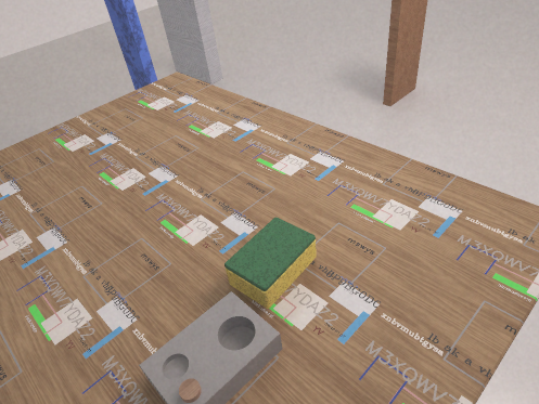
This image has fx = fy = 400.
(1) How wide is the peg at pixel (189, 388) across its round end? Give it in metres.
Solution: 0.018
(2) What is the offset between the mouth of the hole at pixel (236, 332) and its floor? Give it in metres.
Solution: 0.018
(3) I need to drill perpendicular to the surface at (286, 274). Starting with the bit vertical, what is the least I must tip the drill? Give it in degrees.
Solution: 88
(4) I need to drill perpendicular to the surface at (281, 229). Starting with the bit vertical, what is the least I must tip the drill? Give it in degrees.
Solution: 0
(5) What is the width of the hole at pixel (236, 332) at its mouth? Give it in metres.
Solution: 0.036
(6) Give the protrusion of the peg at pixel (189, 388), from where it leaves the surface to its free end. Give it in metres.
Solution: 0.006
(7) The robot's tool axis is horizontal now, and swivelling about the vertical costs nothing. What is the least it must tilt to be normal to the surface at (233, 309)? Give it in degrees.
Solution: 90
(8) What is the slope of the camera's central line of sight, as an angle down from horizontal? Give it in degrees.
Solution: 40
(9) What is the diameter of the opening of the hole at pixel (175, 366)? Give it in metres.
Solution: 0.024
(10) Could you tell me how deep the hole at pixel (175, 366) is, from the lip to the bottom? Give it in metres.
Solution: 0.006
